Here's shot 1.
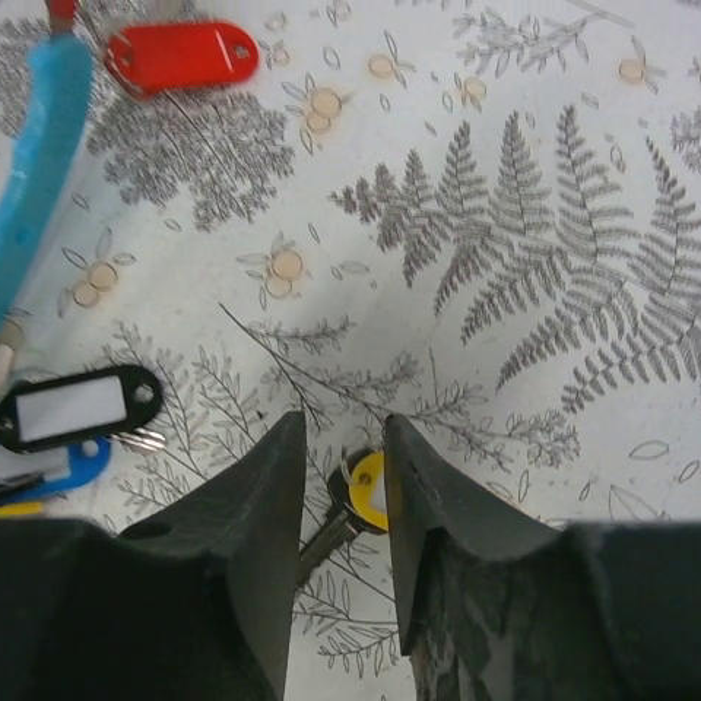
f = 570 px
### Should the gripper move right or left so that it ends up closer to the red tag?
left

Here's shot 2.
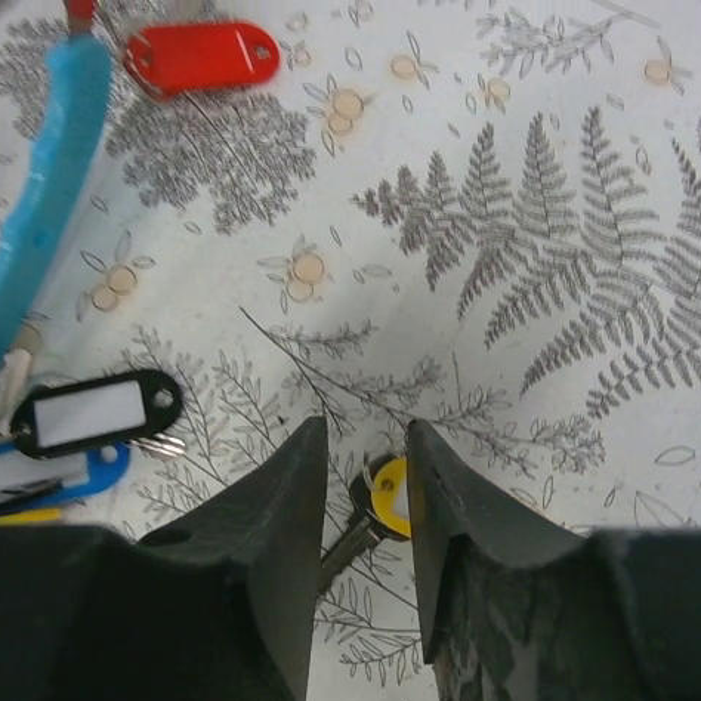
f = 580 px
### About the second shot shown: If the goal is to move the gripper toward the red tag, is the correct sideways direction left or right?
left

